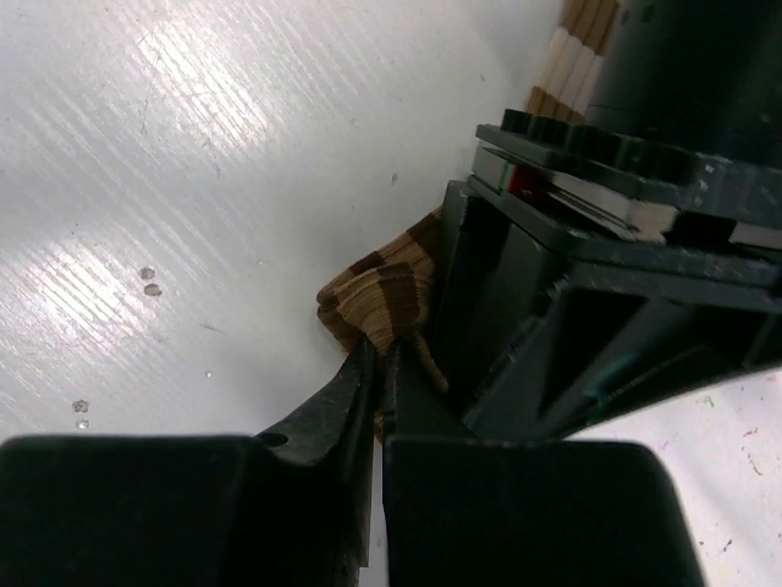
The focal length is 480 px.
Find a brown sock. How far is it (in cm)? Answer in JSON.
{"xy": [379, 299], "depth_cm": 13.8}
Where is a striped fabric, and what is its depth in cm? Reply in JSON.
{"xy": [560, 94], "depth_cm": 17.4}
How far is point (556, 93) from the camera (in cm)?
17.5
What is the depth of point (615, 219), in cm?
8.6
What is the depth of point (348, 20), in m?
0.16
